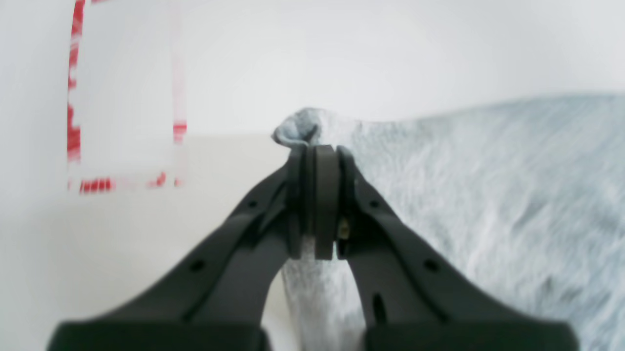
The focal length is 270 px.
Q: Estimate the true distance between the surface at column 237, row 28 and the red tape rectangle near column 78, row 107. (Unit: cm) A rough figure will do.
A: Roughly 13 centimeters.
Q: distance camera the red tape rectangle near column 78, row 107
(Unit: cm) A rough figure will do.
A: About 19 centimeters from the camera.
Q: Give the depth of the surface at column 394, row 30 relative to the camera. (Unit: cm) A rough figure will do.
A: Roughly 18 centimeters.
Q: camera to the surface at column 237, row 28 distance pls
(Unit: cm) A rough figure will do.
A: 19 centimeters.
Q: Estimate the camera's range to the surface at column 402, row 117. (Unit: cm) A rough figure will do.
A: Somewhere near 17 centimeters.
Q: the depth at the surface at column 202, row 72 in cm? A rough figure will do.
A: Looks like 18 centimeters.
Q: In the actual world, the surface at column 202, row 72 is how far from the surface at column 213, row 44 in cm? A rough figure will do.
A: Roughly 2 centimeters.
